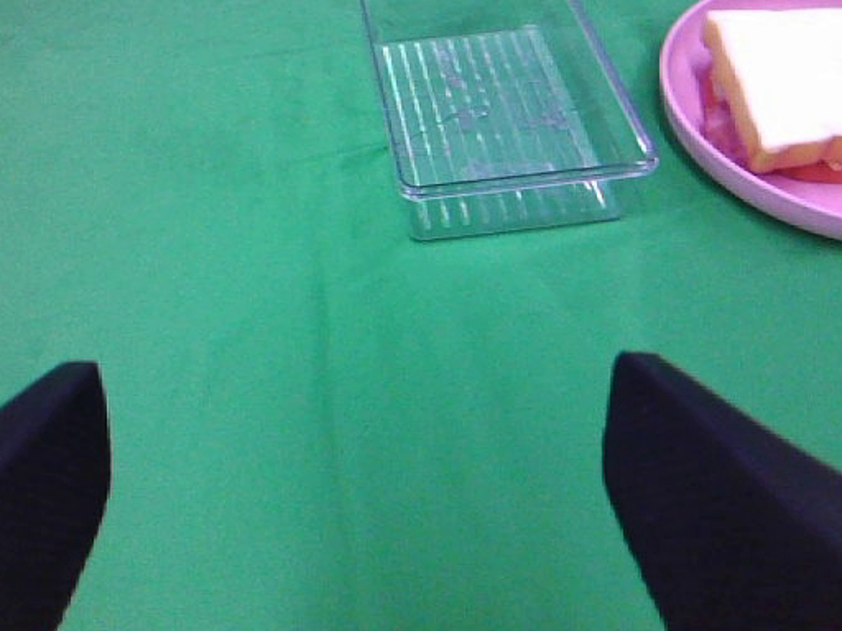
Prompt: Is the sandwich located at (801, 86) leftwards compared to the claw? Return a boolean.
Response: false

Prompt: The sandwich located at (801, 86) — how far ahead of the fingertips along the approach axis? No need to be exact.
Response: ~332 mm

